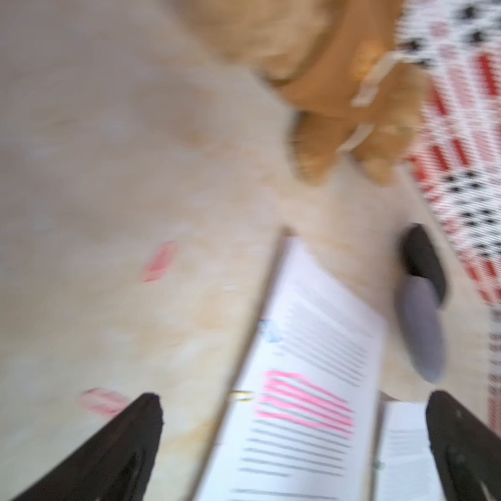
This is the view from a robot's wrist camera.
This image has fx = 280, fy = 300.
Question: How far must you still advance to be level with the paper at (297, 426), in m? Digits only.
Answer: 0.101

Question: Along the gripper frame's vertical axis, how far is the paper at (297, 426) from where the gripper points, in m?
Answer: 0.169 down

